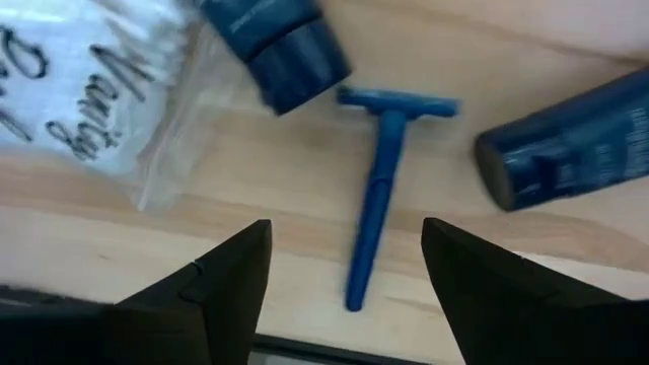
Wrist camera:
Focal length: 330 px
Which direction word would guide someone correctly about where the white packet at (x=82, y=91) is relative to the slim blue razor at (x=377, y=193), right or left?
Left
Which edge of the white packet at (x=82, y=91), left or right as the camera sees it, should a person grab to hold it at the end nearest the gripper?
Right
